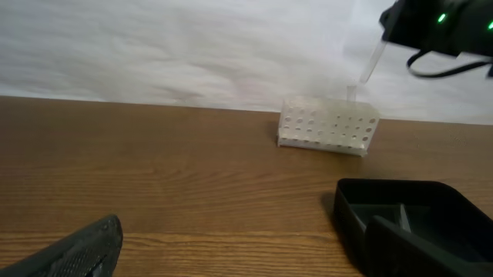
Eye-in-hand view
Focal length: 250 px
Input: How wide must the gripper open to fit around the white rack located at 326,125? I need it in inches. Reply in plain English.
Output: Side to side, the width of the white rack located at 326,125 is about 4.1in.
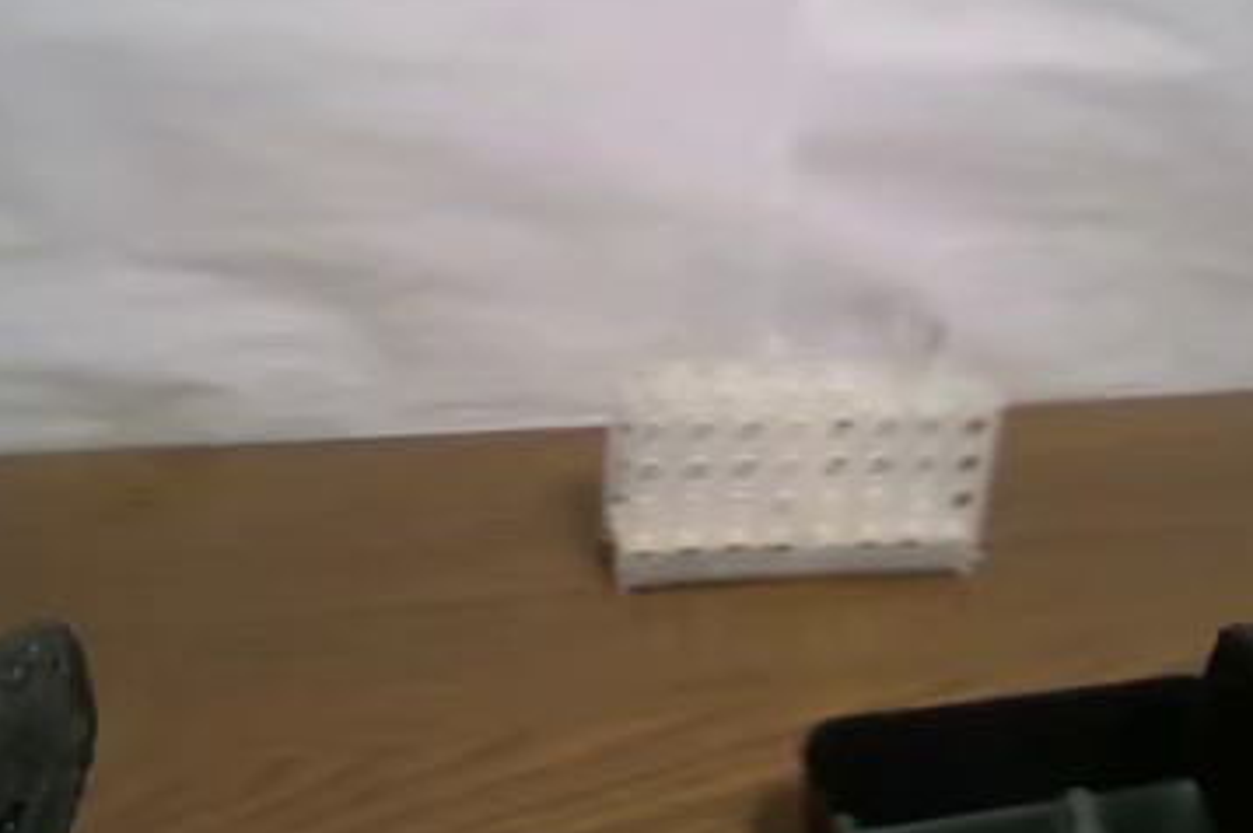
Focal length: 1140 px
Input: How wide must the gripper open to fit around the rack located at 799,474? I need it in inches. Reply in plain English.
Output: Side to side, the width of the rack located at 799,474 is about 4.0in.
